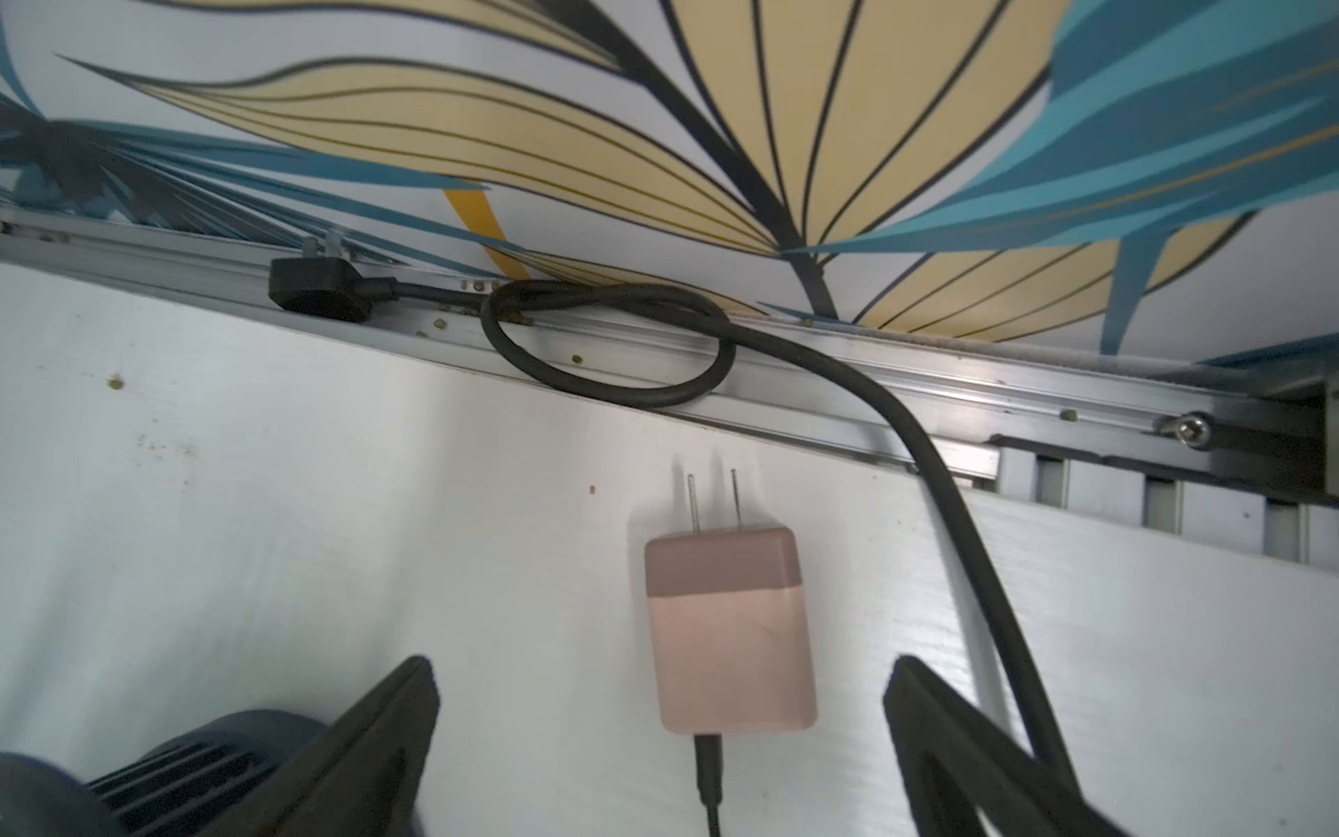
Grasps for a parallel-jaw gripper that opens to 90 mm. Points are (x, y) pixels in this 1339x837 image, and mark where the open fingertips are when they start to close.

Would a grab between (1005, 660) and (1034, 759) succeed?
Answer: No

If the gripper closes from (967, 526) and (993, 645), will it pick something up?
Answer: No

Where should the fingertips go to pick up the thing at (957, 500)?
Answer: [[925, 596], [1036, 573]]

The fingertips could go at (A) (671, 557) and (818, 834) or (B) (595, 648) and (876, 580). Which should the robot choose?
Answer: B

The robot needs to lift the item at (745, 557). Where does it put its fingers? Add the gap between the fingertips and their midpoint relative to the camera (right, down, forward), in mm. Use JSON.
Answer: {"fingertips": [[625, 628], [842, 606]], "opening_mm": 64, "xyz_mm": [21, 56, 138]}

